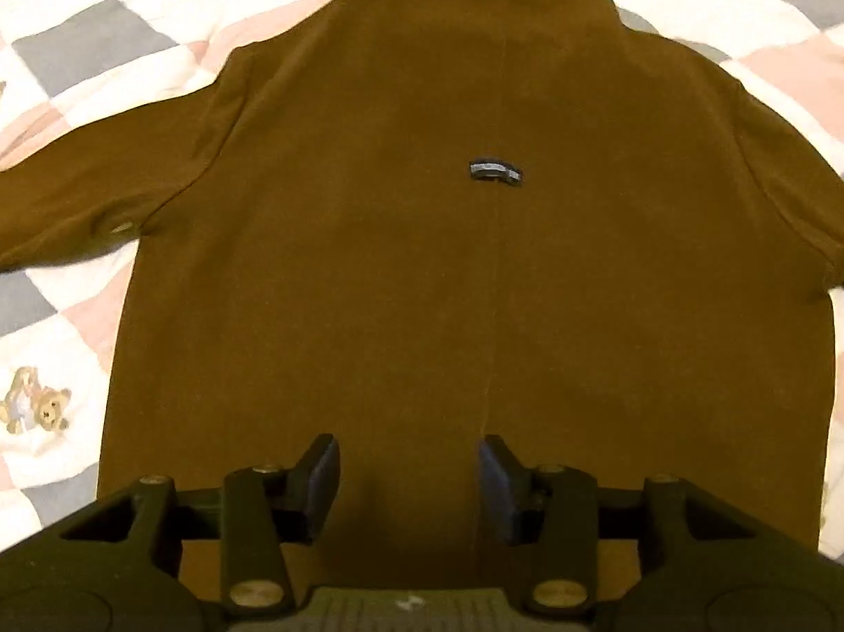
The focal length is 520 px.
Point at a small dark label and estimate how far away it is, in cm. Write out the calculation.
Position in the image: (495, 170)
Edges: (469, 166), (522, 176)
Size in pixels = √((522 − 469)² + (176 − 166)²) = 54 px
Actual size ≈ 3.1 cm
Depth = focal length × actual size ÷ size in pixels = 520 × 3.1 ÷ 54 = 29.9 cm
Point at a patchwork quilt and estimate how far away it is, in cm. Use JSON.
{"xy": [93, 45], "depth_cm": 36.9}
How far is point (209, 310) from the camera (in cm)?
27.4
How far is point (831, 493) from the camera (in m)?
0.211
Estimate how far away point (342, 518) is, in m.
0.236
